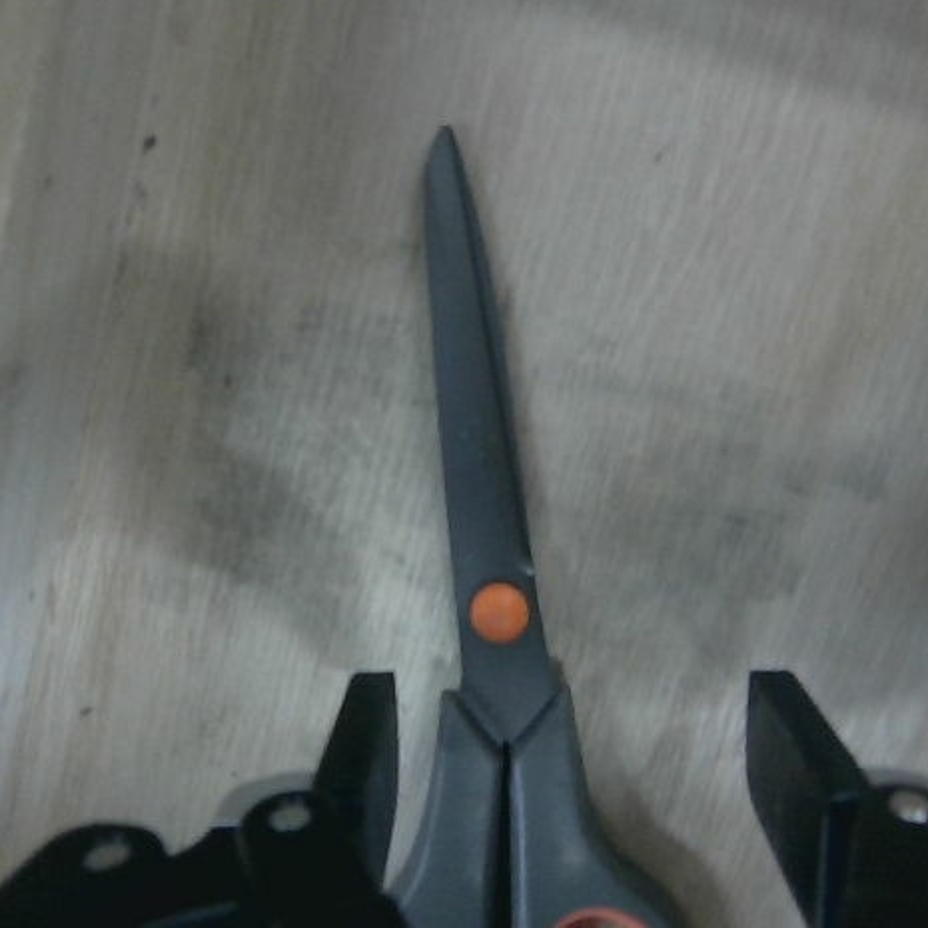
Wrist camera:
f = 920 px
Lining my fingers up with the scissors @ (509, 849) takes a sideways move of eleven millimetres to the left.
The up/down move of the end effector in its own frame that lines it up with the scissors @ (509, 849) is six millimetres down.
